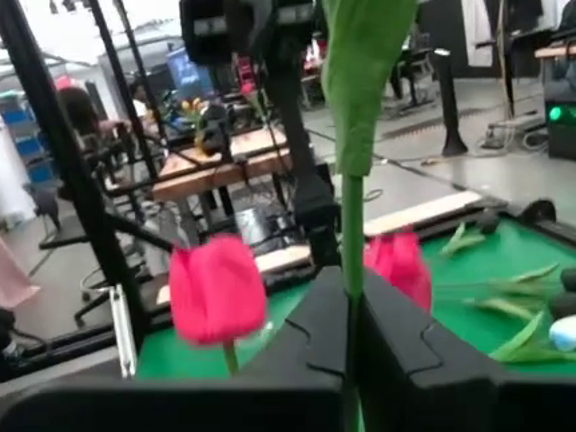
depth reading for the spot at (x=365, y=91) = 3.3 inches
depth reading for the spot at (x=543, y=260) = 26.5 inches
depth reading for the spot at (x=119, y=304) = 28.6 inches
